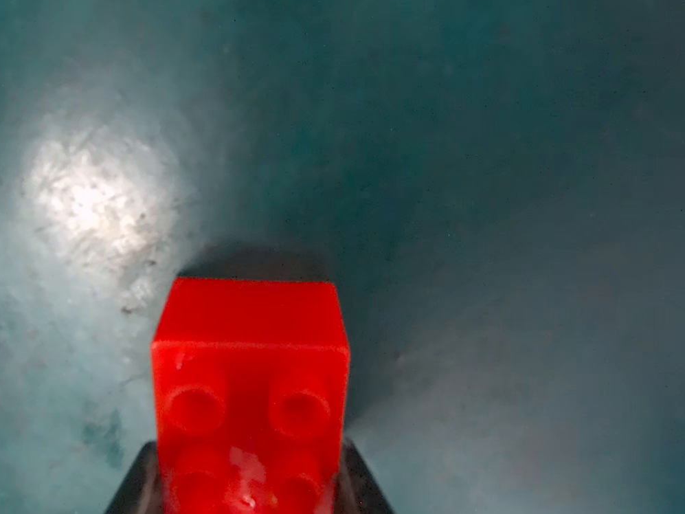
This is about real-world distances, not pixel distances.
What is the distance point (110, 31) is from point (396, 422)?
0.321 ft

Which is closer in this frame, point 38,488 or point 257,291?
point 257,291

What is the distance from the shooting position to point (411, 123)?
0.286ft

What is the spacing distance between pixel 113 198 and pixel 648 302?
10.8cm

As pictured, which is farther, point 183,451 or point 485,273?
point 485,273

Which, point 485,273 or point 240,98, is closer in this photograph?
point 240,98

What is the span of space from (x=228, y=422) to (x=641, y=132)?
86 millimetres

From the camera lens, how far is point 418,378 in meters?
0.110

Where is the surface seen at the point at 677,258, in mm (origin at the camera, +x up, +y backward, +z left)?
(1, -107, -61)

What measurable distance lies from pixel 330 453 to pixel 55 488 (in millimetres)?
79

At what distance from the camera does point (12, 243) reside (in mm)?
83

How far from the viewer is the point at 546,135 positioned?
9.2 cm

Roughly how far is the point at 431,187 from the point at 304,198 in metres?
0.023

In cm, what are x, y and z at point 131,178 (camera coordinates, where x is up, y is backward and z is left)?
(1.4, -8.2, 4.1)

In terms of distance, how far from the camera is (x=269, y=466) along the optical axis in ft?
0.273

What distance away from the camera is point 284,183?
8.8 centimetres

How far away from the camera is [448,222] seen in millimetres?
96

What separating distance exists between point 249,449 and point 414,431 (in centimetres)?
4.7

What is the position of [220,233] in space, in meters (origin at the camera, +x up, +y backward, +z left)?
(0.004, -0.090, 0.024)

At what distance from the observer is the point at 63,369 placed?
0.097 meters

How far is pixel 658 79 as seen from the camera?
91 millimetres
